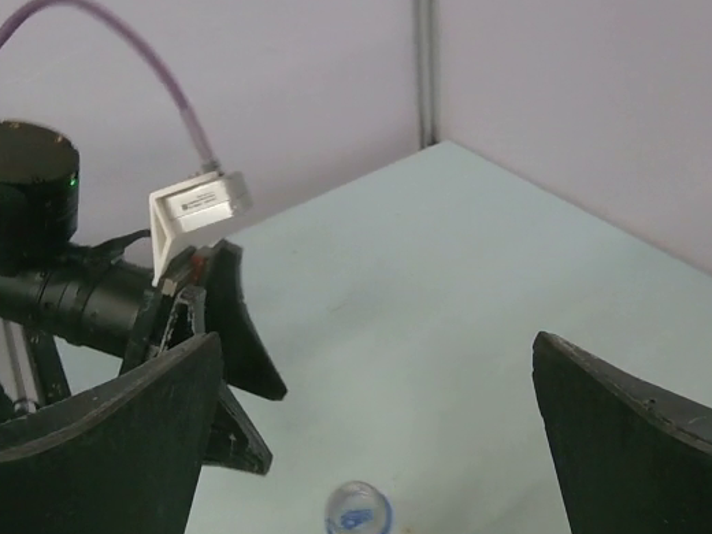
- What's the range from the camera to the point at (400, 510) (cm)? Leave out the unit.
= 46.9
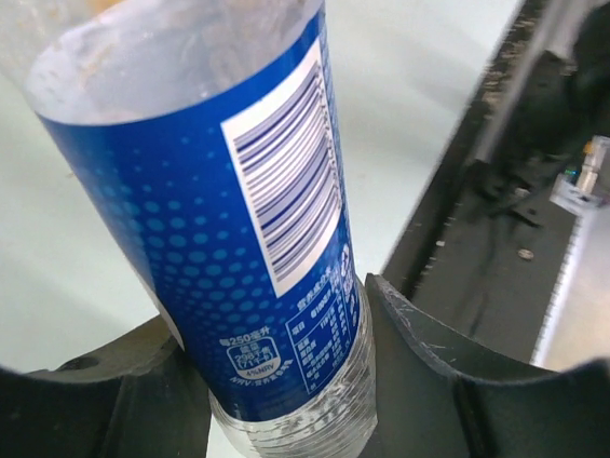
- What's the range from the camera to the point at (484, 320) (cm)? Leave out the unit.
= 36.1
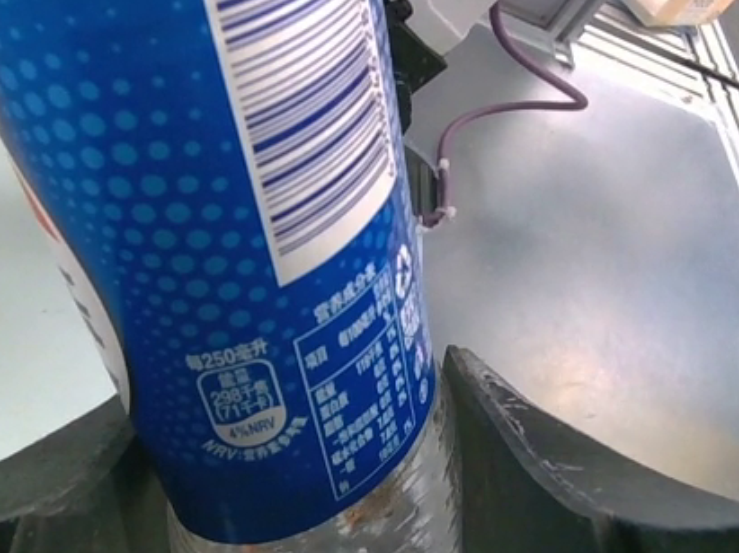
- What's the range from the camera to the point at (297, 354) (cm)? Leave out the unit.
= 8.7
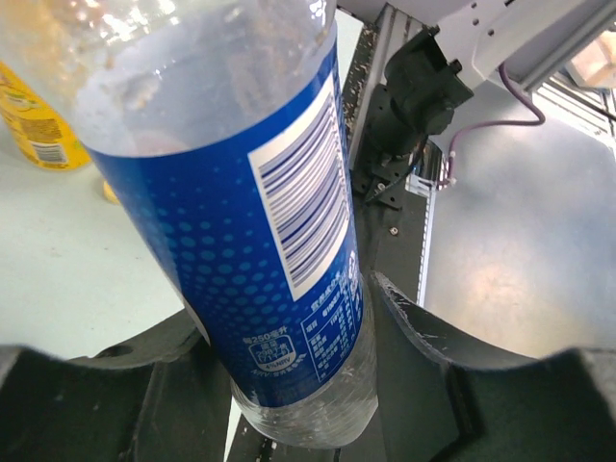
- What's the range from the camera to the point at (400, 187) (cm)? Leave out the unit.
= 47.5
